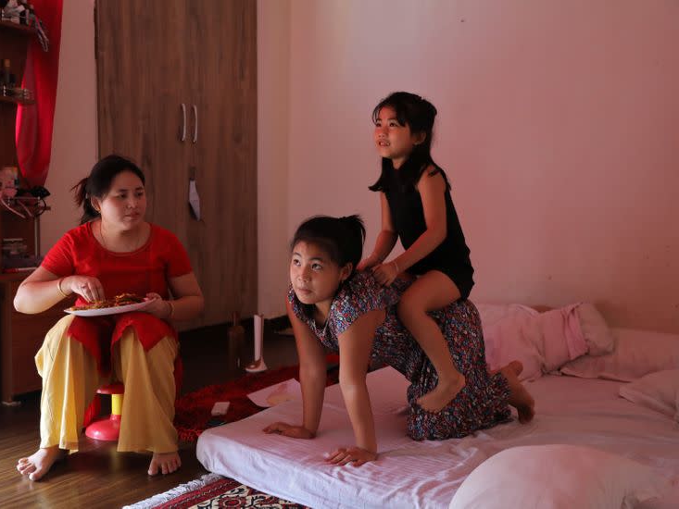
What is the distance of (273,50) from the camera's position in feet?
14.0

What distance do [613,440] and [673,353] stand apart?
83 centimetres

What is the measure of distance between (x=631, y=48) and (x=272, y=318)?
2.65 m

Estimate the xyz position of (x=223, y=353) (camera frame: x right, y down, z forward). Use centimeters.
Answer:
(-61, 52, 350)

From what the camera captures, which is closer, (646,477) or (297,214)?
(646,477)

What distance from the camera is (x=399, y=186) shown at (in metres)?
2.16

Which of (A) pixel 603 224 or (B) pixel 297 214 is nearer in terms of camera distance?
(A) pixel 603 224

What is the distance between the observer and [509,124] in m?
3.35

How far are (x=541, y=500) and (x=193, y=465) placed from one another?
46.0 inches

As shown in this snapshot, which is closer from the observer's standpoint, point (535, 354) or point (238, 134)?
point (535, 354)

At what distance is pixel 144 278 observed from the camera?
7.15 feet

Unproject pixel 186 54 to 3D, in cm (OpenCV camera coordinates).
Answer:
(-87, -114, 379)

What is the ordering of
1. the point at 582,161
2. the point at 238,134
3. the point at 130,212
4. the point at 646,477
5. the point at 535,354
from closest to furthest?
1. the point at 646,477
2. the point at 130,212
3. the point at 535,354
4. the point at 582,161
5. the point at 238,134

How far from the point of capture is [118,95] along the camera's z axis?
342 centimetres

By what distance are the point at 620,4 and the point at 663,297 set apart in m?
1.34

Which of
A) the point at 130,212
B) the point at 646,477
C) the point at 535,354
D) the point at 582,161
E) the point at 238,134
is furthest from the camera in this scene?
the point at 238,134

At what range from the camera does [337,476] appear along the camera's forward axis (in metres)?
1.67

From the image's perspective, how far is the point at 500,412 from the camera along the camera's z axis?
2.05m

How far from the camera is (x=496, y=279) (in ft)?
11.3

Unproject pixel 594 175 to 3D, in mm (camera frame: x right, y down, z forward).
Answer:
(1190, -370, 3116)

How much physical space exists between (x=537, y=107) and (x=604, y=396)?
152 cm

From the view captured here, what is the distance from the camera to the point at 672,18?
2.90 m

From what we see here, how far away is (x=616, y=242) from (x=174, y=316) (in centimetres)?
206
